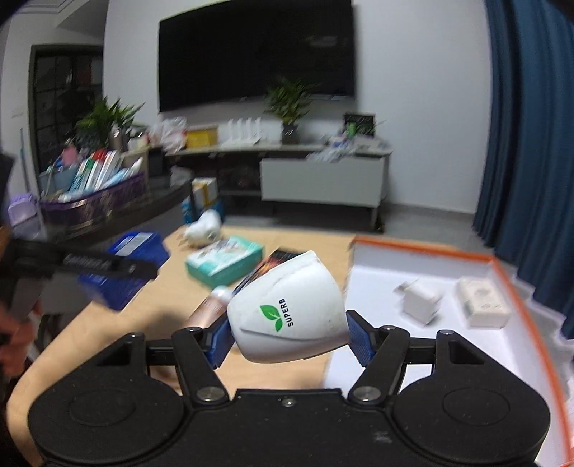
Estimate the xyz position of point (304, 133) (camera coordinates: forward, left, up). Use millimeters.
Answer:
(1607, -102, 775)

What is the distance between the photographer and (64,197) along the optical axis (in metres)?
0.428

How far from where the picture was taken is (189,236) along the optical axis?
0.448 m

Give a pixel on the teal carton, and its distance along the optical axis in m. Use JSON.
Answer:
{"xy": [222, 260], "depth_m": 0.362}

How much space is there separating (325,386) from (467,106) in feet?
5.930

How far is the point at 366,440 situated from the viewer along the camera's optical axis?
4.1 centimetres

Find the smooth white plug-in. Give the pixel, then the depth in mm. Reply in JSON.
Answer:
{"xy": [287, 313], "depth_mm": 113}

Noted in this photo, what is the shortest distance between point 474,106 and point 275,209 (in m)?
1.508

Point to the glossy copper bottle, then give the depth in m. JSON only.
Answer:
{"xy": [210, 309], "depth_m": 0.278}

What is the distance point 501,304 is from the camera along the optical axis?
0.852 feet

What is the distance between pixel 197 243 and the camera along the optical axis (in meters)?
0.453

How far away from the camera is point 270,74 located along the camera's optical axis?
4.570ft

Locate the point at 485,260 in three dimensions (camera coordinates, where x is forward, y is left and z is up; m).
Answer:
(0.329, -0.300, -0.011)

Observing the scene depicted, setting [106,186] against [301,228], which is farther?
[301,228]

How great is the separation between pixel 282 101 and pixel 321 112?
12.51 inches

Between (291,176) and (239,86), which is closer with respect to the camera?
(291,176)

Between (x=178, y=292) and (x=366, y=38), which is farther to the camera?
(x=366, y=38)

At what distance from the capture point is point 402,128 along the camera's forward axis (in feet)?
4.729

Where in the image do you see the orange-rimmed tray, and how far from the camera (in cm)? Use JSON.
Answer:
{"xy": [450, 341], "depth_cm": 7.8}

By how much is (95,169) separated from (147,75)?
5.394 feet

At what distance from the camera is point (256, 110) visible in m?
1.554
